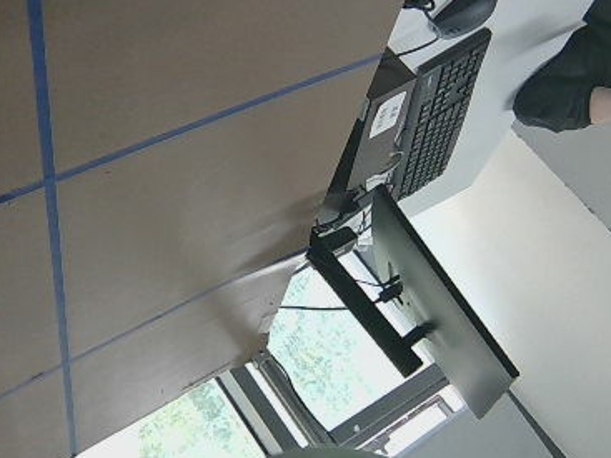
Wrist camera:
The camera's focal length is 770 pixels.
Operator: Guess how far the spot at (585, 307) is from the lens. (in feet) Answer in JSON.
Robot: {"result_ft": 8.5}
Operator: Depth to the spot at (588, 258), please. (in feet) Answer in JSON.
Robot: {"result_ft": 8.1}
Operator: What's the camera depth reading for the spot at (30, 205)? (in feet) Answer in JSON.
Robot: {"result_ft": 2.3}
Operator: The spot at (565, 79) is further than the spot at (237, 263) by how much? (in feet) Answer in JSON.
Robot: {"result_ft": 1.5}
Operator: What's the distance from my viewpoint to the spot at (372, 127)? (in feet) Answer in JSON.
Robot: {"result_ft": 3.6}
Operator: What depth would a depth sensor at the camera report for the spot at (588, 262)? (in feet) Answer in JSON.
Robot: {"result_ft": 8.1}
